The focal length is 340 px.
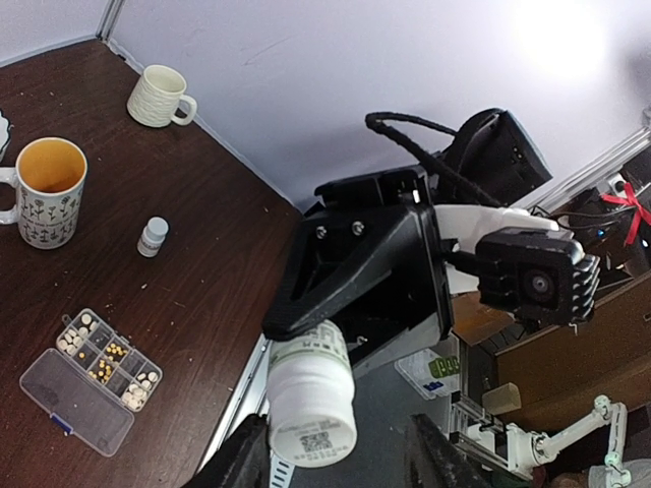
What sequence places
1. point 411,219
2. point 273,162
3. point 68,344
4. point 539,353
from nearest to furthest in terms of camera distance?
point 411,219 → point 68,344 → point 273,162 → point 539,353

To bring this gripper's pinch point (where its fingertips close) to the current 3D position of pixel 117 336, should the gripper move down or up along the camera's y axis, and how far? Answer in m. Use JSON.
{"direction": "down", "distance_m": 0.047}

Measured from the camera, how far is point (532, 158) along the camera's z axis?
0.19 meters

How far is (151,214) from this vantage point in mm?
481

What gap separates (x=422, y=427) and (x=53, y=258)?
467 millimetres

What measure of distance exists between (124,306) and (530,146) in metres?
0.47

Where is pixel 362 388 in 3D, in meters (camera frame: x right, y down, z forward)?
(0.051, 0.246, 0.590)

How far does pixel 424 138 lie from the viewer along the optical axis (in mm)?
632

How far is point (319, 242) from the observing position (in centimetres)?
16.8

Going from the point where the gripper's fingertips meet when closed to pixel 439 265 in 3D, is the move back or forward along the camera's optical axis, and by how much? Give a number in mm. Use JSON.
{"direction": "forward", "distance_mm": 79}

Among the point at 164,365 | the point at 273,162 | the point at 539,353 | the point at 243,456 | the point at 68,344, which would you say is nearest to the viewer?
the point at 243,456

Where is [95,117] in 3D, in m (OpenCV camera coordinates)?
(-0.430, -0.245, 0.478)

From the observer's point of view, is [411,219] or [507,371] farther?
[507,371]

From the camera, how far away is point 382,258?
140 millimetres

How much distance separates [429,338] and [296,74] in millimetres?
618

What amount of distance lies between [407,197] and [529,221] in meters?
0.06

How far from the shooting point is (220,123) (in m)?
0.71

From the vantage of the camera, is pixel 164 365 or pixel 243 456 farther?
pixel 164 365

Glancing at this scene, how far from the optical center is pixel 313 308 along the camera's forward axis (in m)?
0.12

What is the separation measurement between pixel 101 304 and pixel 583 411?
264.2 cm

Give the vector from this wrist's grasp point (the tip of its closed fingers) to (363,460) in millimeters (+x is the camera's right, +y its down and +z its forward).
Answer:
(47, 293, 409)

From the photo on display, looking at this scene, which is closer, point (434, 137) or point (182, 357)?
point (182, 357)

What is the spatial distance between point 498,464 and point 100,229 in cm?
100.6

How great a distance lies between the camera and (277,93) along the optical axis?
0.65m

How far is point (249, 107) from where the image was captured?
0.68 meters

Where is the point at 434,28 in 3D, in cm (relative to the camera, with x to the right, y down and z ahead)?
(18.2, -40.9, 51.3)

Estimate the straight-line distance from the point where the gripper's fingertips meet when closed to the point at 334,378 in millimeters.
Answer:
16
